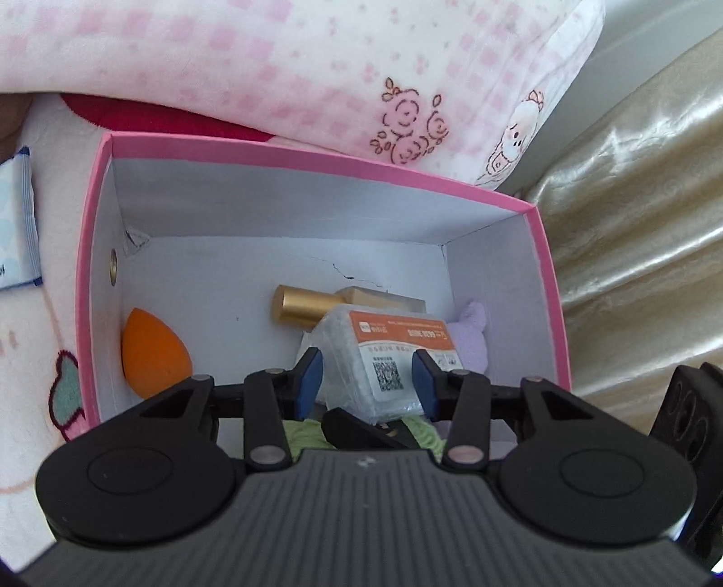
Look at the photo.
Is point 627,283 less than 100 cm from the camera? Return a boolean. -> true
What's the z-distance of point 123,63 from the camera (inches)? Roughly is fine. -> Roughly 5 in from the viewpoint.
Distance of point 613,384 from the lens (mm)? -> That's 470 mm.
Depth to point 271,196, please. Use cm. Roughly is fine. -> Around 17 cm.
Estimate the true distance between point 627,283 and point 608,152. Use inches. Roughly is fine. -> That's roughly 9 in.
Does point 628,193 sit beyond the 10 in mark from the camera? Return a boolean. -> true
